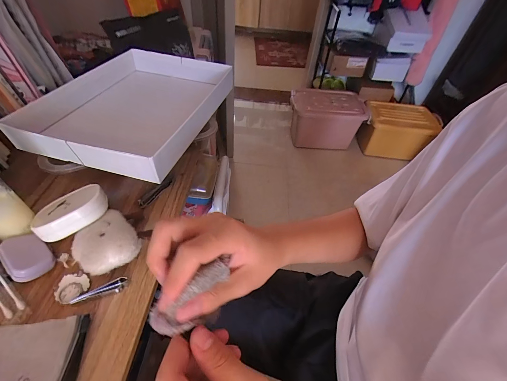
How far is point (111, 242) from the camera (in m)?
0.28
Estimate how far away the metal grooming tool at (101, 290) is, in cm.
26.8
